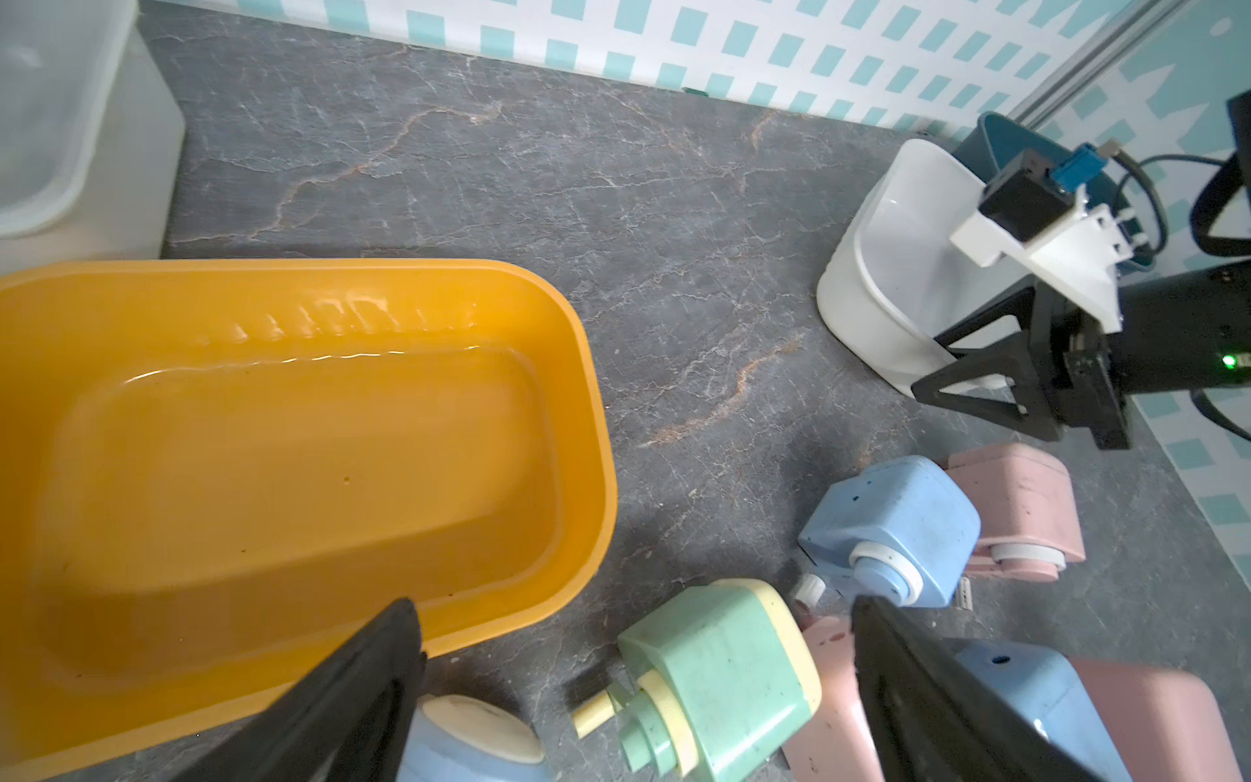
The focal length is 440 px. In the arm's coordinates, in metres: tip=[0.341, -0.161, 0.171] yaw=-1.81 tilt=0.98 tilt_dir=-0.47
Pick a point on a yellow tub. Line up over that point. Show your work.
Yellow tub: at (293, 441)
Going straight down, the gripper lands at: (537, 621)
Gap right in the picture ≈ -0.132 m
Gap up in the picture ≈ 0.078 m
Picture right, in the arm's axes = (cos(yaw), sin(yaw)) = (cos(-1.81), sin(-1.81)) = (-0.237, -0.972)
Picture up, in the arm's axes = (-sin(yaw), cos(yaw)) = (0.972, -0.237)
Move = gap right · picture right + gap up · picture up = -0.132 · (-0.237, -0.972) + 0.078 · (0.972, -0.237) = (0.107, 0.110) m
Target = tip + move = (0.341, -0.161) + (0.107, 0.110) = (0.448, -0.051) m
Length of the move = √(0.107² + 0.110²) = 0.153 m
Lined up to begin with (within 0.02 m)? 0.153 ≥ 0.02, so no
